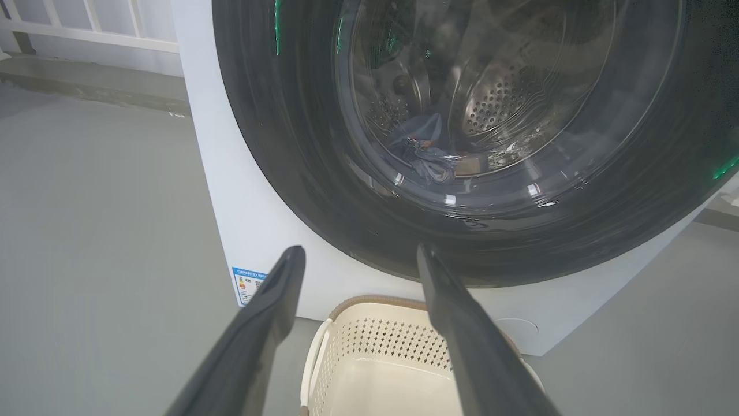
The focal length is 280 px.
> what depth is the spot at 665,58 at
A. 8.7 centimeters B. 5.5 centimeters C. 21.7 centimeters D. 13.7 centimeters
C
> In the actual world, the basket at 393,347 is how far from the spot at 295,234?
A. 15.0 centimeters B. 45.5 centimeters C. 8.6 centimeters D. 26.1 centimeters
D
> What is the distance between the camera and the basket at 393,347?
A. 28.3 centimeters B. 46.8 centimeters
B
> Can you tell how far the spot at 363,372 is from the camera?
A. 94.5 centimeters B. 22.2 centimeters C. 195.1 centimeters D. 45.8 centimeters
D
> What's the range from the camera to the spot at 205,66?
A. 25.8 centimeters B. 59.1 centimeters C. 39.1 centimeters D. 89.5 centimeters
A
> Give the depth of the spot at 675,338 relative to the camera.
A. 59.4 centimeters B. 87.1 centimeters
A
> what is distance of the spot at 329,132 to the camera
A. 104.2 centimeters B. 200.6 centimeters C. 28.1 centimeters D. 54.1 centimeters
C
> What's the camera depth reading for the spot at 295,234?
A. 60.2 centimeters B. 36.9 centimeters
B
